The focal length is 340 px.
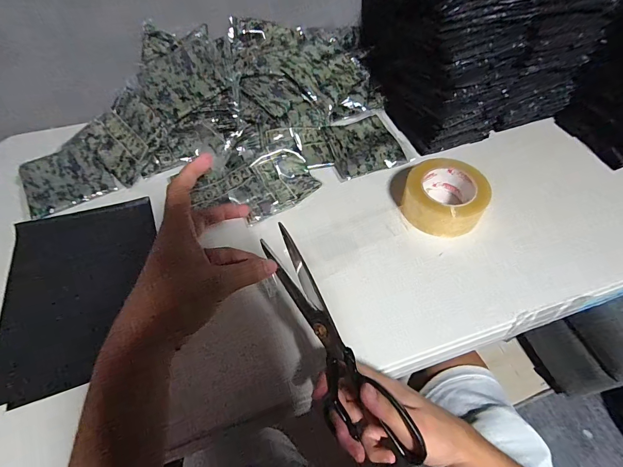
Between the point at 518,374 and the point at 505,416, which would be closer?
the point at 505,416

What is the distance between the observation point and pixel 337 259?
0.507 m

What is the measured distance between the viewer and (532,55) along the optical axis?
53.0 cm

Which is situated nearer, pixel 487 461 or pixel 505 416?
pixel 487 461

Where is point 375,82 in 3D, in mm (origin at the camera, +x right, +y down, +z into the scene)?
(125, -298, 676)

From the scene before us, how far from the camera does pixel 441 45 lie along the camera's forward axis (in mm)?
487

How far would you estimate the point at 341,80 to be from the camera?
62.6cm

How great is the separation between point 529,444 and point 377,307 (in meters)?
0.291

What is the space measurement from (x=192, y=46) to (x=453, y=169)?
0.464 metres

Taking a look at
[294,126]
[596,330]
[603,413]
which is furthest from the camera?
[603,413]

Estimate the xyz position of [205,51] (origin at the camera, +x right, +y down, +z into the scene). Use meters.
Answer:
(-0.173, -0.296, 0.558)

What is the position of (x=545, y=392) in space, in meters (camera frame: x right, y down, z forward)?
(0.723, 0.490, 1.063)

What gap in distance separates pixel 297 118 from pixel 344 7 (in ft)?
0.832

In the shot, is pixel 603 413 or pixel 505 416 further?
pixel 603 413

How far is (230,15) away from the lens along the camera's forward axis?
608mm

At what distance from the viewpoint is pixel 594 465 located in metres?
0.944

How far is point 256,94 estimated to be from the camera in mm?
579

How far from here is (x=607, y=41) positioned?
0.553 meters

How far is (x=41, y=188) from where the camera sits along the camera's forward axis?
547 mm

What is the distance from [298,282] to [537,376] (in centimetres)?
111.2

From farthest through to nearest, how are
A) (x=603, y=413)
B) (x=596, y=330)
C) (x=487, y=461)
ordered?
(x=603, y=413)
(x=596, y=330)
(x=487, y=461)

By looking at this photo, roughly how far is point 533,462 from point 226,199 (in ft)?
1.889

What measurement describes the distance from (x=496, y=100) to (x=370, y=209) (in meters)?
0.289
